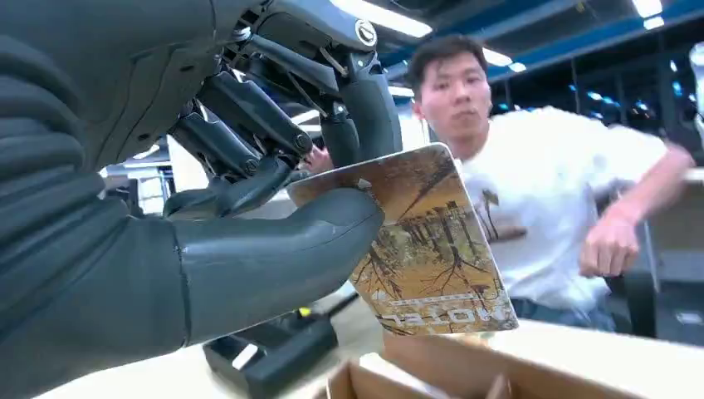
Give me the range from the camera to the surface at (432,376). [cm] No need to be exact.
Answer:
24
